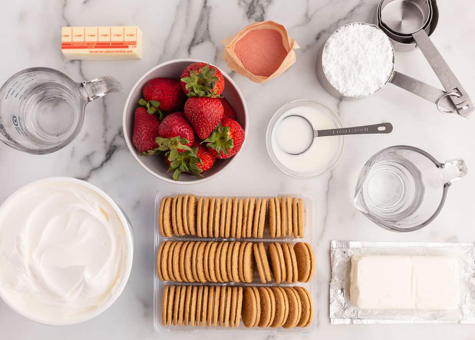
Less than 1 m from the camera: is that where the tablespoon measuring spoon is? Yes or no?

Yes

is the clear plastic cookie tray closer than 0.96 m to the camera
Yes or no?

Yes

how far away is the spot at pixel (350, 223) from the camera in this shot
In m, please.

0.608 m

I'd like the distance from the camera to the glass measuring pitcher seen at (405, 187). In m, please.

0.614 m

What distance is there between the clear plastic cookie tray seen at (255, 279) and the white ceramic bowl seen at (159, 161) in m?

0.165 m

